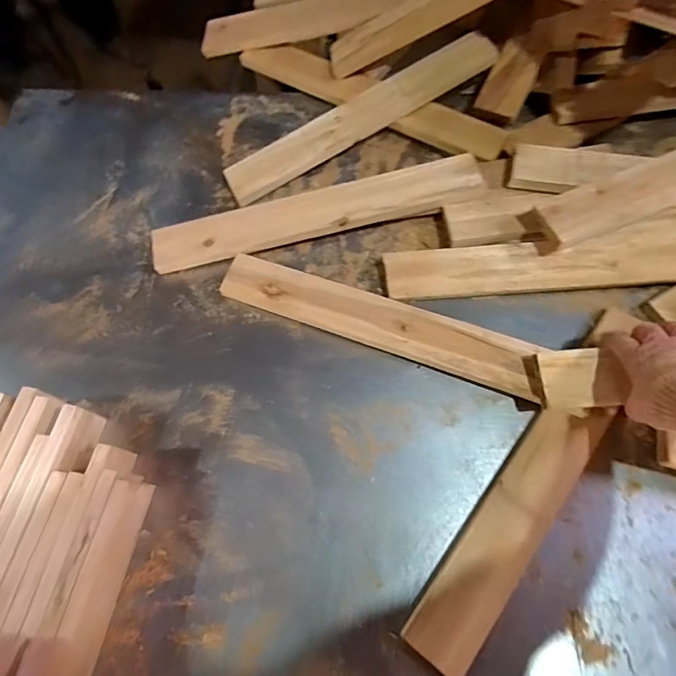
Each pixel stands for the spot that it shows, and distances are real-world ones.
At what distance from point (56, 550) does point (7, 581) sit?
0.05 m

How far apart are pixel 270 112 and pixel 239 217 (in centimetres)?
27.0

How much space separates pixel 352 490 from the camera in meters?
0.54

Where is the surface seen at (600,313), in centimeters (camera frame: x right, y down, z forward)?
(36.5, -3.4, 61.9)

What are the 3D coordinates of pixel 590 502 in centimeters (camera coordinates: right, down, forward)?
(30.0, 19.6, 52.7)

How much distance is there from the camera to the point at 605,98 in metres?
0.71

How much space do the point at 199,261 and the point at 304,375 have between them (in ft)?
0.81

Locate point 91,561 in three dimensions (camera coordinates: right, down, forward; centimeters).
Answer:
(-25.8, 23.3, 46.4)

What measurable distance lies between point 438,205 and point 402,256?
103 mm

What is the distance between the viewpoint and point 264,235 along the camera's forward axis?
0.67 m

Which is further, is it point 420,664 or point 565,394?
point 565,394

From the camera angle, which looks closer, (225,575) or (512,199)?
(225,575)

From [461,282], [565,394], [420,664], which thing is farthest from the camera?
[461,282]

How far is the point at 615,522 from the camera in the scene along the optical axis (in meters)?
0.53

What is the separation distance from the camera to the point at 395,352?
59.2cm

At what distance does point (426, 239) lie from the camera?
0.69 m

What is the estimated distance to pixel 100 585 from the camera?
470 millimetres

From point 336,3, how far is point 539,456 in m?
0.83

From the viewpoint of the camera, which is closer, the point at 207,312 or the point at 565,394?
the point at 565,394

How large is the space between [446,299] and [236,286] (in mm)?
301

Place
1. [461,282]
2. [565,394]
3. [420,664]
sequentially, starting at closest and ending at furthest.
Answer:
[420,664]
[565,394]
[461,282]

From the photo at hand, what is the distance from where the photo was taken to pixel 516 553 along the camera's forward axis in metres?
0.49

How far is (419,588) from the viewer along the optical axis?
1.628 ft
